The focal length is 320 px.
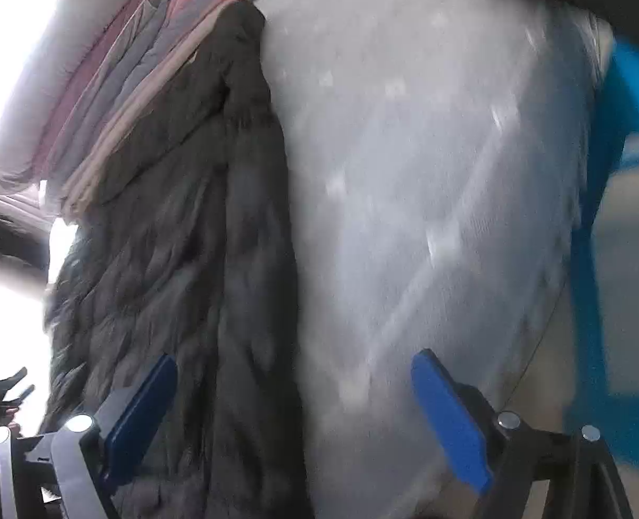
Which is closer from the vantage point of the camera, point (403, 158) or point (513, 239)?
point (513, 239)

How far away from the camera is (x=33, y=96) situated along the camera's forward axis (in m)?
0.44

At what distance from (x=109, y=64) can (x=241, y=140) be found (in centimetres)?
57.2

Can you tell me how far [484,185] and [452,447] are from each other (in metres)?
0.10

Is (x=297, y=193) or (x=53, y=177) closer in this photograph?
(x=297, y=193)

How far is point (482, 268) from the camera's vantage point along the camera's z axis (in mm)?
111

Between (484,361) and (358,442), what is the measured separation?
5.8 centimetres

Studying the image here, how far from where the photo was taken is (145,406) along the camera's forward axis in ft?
0.27

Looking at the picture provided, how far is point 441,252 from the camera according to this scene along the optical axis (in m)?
0.12

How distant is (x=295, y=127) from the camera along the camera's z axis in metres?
0.20

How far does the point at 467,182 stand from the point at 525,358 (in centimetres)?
7.2

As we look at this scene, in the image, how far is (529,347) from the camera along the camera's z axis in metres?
0.09

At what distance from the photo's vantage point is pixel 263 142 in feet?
0.65

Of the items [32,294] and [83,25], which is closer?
[83,25]

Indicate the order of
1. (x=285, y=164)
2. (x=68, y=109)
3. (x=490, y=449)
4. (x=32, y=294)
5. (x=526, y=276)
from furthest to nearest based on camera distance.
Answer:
(x=32, y=294) → (x=68, y=109) → (x=285, y=164) → (x=526, y=276) → (x=490, y=449)

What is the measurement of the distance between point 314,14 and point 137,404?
314 millimetres

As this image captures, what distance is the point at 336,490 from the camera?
0.11m

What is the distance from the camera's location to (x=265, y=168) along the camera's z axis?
7.34 inches

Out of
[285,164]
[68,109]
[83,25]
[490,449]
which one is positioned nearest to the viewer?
[490,449]

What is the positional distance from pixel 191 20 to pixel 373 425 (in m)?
0.68

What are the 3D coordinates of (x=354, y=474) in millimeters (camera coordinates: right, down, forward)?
(16, 85, 110)

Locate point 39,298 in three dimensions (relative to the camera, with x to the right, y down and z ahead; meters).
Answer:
(-1.713, 0.234, 1.472)

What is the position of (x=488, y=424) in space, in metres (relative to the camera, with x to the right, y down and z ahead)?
(0.046, 0.043, 0.070)
